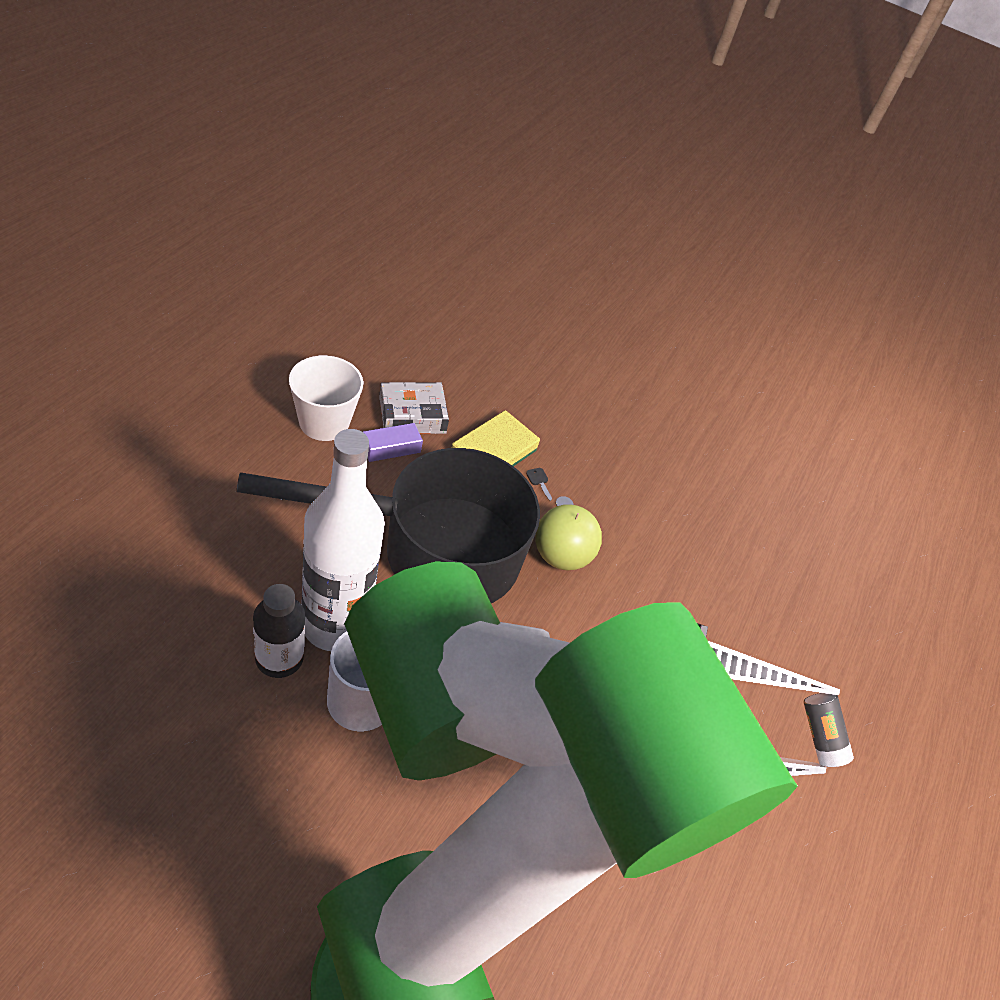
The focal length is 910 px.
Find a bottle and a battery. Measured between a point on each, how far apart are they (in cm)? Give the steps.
Bottle: at (279, 632), depth ≈ 89.6 cm
Battery: at (828, 730), depth ≈ 69.0 cm
Gap in the image plane ≈ 46.8 cm
Depth gap = 89.6 − 69.0 = 20.6 cm
Straight-line distance = √(gap in the image plane² + depth gap²) = √(46.8² + 20.6²) = 51.1 cm
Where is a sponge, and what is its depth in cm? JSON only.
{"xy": [501, 439], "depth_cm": 120.4}
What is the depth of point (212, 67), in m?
1.694
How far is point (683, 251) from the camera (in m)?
1.602
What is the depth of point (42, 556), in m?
1.000
